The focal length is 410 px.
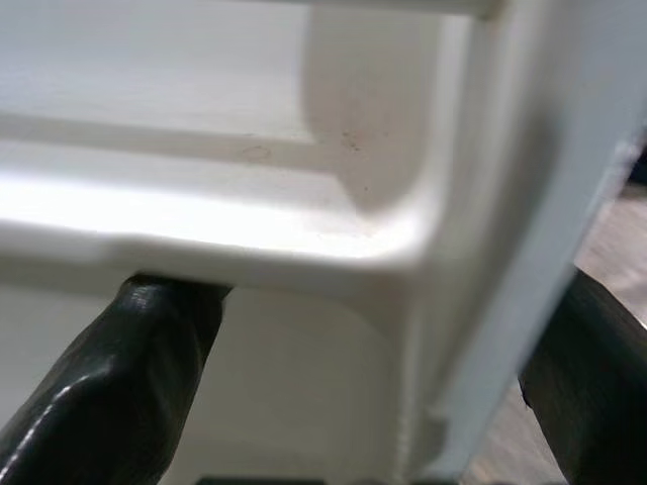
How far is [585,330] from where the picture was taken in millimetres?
65

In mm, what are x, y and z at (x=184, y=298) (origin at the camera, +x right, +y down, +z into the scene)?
(-24, 9, 68)

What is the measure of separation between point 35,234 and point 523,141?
10.1 cm

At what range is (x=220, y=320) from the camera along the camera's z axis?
6.6cm

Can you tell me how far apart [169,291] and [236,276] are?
0.012 m

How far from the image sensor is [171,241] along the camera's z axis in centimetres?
6.8

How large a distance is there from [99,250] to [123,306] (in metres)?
0.013

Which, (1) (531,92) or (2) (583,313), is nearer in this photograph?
(2) (583,313)

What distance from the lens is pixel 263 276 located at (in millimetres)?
66

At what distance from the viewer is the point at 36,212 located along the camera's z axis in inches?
2.99

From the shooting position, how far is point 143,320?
6.1cm

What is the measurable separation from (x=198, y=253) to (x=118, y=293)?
0.015 metres

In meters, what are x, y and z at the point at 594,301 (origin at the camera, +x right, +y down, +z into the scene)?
(0.044, 0.010, 0.067)

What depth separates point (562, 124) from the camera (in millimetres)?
88

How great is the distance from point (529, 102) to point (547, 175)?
18 millimetres

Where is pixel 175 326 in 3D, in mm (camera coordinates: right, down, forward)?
(-27, 15, 72)

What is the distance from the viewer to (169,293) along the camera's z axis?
6.6cm

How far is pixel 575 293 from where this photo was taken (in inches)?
2.72
